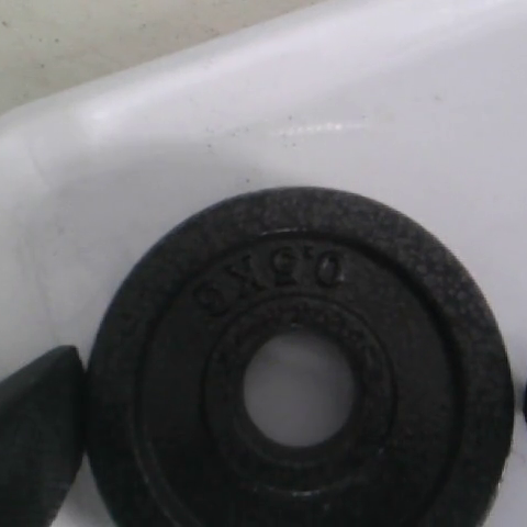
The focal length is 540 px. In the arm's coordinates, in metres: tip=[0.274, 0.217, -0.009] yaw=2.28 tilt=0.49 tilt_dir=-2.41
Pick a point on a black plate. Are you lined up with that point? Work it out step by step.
Black plate: pixel (299, 384)
Going straight down, the gripper lands at: (313, 391)
Error right in the image ≈ -0.004 m
Error up in the image ≈ 0.002 m
Image right, in the arm's axes = (cos(yaw), sin(yaw)) = (cos(2.28), sin(2.28)) = (-0.651, 0.759)
Image up, in the arm's axes = (-sin(yaw), cos(yaw)) = (-0.759, -0.651)
Move = error right * image right + error up * image up = -0.004 * (-0.651, 0.759) + 0.002 * (-0.759, -0.651) = (0.001, -0.004) m
New position = tip + move = (0.274, 0.217) + (0.001, -0.004) = (0.275, 0.213) m
Length of the move = sqrt(0.001^2 + (-0.004)^2) = 0.004 m
Lined up (within 0.02 m)? 0.004 < 0.02, so yes
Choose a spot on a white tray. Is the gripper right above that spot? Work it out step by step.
White tray: pixel (451, 144)
Going straight down, the gripper lands at: (313, 391)
Error right in the image ≈ 0.032 m
Error up in the image ≈ 0.059 m
Image right, in the arm's axes = (cos(yaw), sin(yaw)) = (cos(2.28), sin(2.28)) = (-0.651, 0.759)
Image up, in the arm's axes = (-sin(yaw), cos(yaw)) = (-0.759, -0.651)
Move = error right * image right + error up * image up = 0.032 * (-0.651, 0.759) + 0.059 * (-0.759, -0.651) = (-0.066, -0.014) m
New position = tip + move = (0.274, 0.217) + (-0.066, -0.014) = (0.208, 0.203) m
Length of the move = sqrt((-0.066)^2 + (-0.014)^2) = 0.067 m
Lined up (within 0.02 m)? 0.067 >= 0.02, so no
